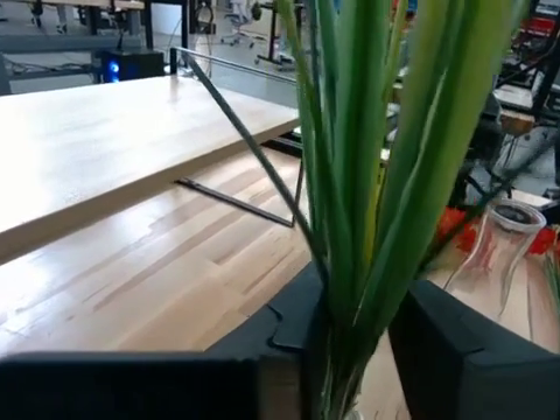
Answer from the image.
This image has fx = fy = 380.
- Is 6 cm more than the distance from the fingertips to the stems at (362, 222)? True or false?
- True
